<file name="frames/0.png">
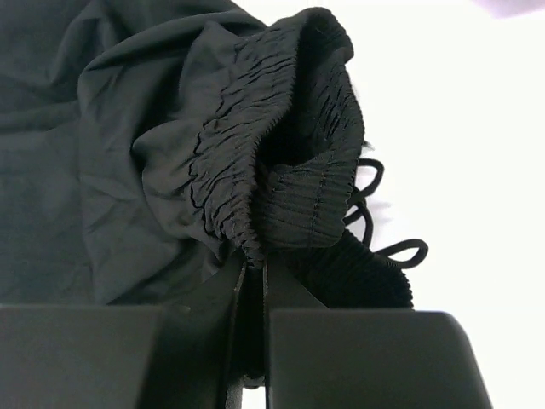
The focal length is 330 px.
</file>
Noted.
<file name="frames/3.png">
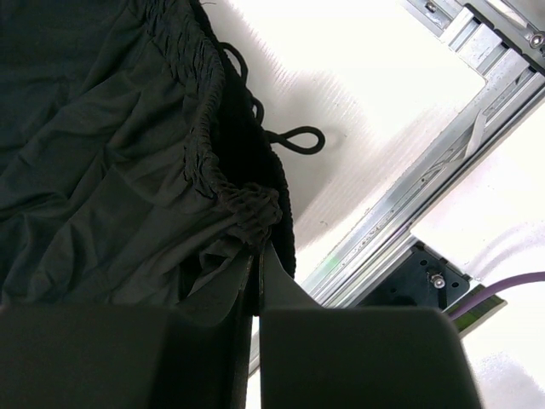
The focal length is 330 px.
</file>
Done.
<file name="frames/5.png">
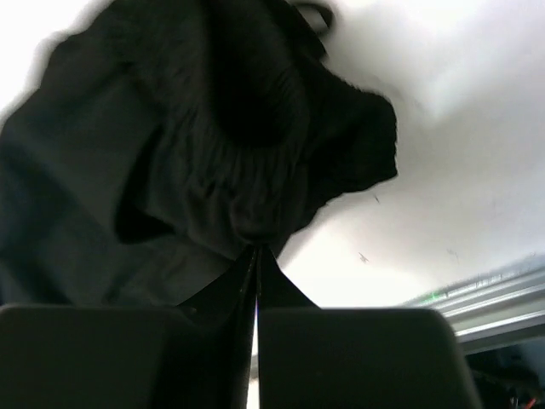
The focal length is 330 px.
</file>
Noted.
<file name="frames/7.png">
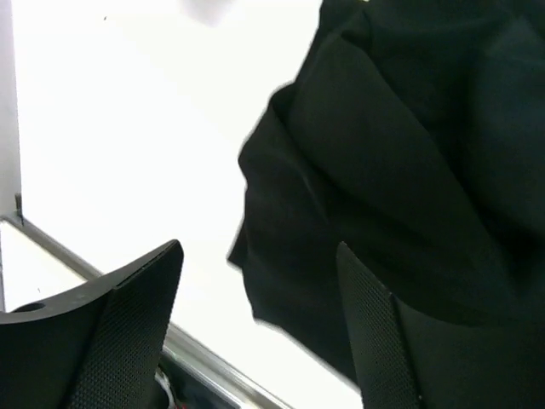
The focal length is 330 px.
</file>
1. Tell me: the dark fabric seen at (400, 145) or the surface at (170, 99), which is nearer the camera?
The dark fabric seen at (400, 145), it seems.
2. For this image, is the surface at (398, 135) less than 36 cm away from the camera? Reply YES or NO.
YES.
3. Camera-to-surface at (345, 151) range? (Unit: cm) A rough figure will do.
19 cm from the camera.
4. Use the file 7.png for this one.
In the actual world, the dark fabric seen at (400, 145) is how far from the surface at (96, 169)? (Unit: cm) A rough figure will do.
My estimate is 30 cm.
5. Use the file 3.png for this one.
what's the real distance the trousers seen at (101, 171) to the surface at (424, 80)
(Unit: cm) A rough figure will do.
Straight line: 28 cm.
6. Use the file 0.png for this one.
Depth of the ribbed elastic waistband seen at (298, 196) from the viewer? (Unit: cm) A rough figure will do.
12 cm.
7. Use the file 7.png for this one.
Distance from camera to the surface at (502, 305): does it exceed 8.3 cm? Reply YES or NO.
YES.
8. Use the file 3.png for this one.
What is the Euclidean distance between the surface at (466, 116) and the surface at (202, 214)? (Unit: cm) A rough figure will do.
I'd say 23 cm.
